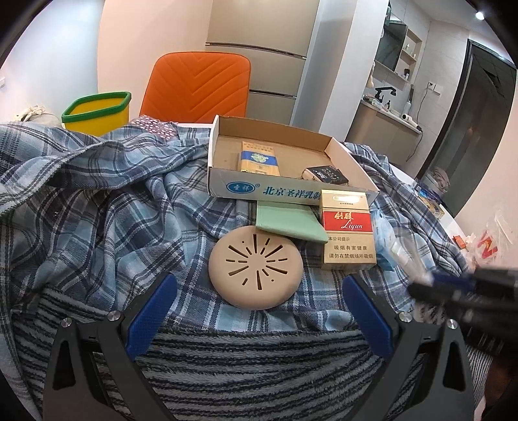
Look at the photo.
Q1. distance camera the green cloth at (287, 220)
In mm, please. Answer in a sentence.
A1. From the viewpoint of this photo, the green cloth at (287, 220) is 192 mm away.

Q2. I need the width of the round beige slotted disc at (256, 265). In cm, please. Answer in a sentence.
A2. The width across the round beige slotted disc at (256, 265) works out to 7.9 cm.

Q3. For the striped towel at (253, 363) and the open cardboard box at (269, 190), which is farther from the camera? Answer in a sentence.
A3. Seen from the camera, of the striped towel at (253, 363) and the open cardboard box at (269, 190) the further one is the open cardboard box.

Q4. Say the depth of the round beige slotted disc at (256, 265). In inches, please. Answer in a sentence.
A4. The depth of the round beige slotted disc at (256, 265) is 6.4 in.

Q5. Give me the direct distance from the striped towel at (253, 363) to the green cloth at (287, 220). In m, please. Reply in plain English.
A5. Straight-line distance, the striped towel at (253, 363) to the green cloth at (287, 220): 0.133 m.

